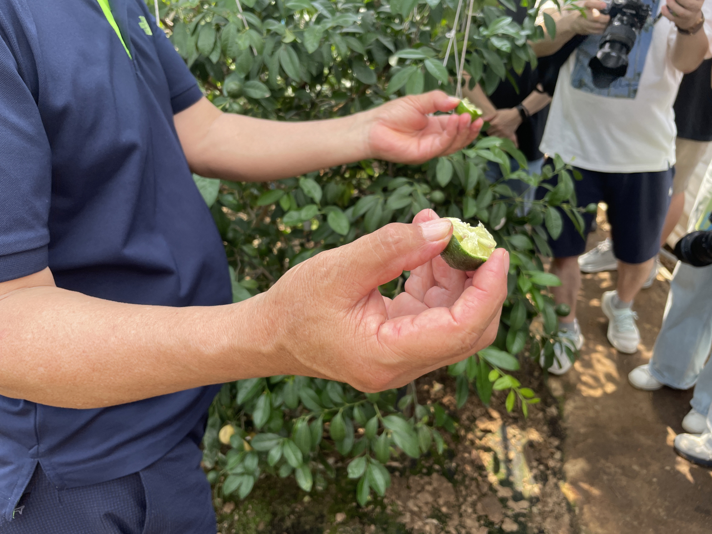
Prompt: Is the breadth of the white sneaker seen at <621, 325> smaller than 0.05 meters? Reply YES or NO.
Response: NO

Prompt: Tell me the distance from the viewpoint to the white sneaker seen at <621, 325>. Tell me briefly.
Response: The camera is separated from the white sneaker seen at <621, 325> by 2.36 meters.

